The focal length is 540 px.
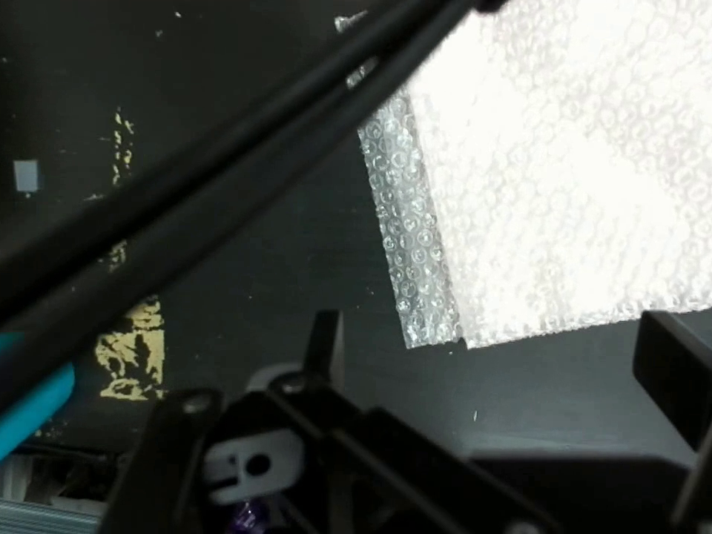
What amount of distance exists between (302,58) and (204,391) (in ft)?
0.93

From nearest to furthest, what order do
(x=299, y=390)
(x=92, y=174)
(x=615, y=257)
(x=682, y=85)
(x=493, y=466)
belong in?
(x=493, y=466), (x=299, y=390), (x=682, y=85), (x=615, y=257), (x=92, y=174)

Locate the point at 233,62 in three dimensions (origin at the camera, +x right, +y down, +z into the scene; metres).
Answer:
(-0.077, -0.130, 0.351)

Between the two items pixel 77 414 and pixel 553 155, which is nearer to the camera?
pixel 553 155

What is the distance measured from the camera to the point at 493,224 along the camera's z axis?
344 mm

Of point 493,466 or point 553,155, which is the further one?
point 553,155

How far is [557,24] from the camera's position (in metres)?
0.31

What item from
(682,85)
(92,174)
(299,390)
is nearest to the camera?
(299,390)

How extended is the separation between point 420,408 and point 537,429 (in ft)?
0.27

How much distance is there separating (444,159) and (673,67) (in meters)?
0.14

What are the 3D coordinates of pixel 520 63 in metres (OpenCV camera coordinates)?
(0.100, -0.124, 0.328)

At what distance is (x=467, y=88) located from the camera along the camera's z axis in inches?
13.19

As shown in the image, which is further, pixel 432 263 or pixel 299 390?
pixel 432 263

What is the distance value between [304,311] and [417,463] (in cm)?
29.1

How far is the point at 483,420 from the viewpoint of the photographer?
373 mm

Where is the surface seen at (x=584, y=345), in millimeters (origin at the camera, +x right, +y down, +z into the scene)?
(155, 54, 360)

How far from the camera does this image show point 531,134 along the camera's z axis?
0.34 metres

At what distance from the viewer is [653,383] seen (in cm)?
14.7

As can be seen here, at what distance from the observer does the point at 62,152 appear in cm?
37.0

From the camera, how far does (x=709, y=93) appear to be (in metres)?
0.30

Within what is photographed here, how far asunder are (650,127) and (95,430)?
1.369 feet

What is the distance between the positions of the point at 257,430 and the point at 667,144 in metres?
0.30

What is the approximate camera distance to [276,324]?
375 mm
